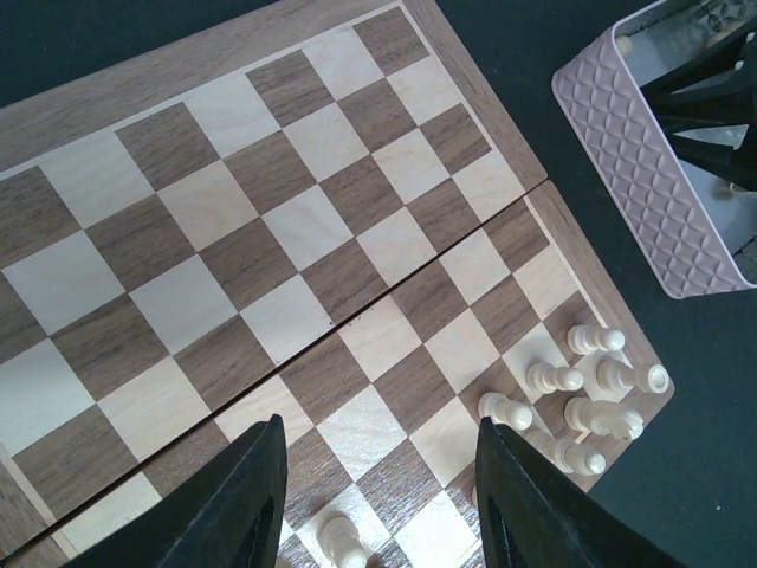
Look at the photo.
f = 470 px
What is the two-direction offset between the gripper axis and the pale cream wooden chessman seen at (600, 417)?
Move the gripper 3.9 inches right and 3.0 inches down.
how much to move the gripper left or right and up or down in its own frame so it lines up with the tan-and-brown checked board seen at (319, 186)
Shift 1.2 inches left and 0.8 inches up.
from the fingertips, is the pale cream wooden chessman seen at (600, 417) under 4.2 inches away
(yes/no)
no
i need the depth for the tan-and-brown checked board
8.3 inches from the camera.
